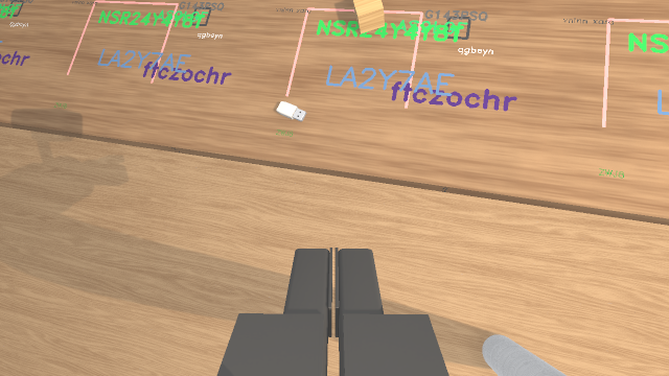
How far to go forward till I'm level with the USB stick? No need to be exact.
30 cm.

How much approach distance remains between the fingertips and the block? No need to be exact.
33 cm.

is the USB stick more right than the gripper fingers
No.

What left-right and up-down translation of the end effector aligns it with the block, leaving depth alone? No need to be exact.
Right 4 cm, up 10 cm.

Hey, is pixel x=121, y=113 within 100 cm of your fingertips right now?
Yes.

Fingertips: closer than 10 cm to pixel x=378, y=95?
No.

